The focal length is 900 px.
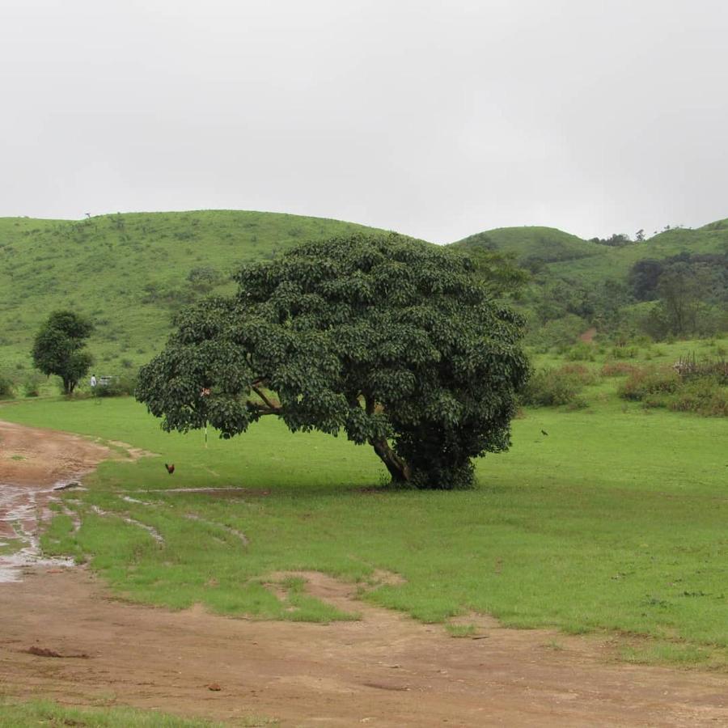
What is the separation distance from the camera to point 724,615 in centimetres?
1195

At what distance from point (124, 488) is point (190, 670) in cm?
1890

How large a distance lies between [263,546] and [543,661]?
8856mm

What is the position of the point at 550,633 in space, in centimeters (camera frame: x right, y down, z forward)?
(246, 355, 1190)

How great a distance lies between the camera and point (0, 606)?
1352cm

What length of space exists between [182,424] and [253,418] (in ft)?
6.42

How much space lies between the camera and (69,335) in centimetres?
6309

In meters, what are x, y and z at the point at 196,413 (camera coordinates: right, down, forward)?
(-4.41, 1.31, 23.70)

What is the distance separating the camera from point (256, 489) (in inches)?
1077

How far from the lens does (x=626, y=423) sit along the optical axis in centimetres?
4353

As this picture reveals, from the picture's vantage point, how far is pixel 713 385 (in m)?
46.7

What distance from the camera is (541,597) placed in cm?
1359

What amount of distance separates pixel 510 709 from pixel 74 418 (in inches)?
1772

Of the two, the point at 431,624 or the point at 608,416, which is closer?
the point at 431,624

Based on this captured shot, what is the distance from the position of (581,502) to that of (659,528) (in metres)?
4.54

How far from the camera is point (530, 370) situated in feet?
88.9

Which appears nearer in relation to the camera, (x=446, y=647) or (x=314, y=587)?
(x=446, y=647)

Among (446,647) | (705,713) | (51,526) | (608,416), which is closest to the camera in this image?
(705,713)

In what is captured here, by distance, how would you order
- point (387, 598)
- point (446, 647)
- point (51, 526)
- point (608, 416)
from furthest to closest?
point (608, 416) → point (51, 526) → point (387, 598) → point (446, 647)

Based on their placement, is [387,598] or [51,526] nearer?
[387,598]

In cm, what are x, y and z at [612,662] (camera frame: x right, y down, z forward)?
(286, 343, 1037)

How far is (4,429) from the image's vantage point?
139 ft

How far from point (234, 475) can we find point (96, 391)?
33.8 meters
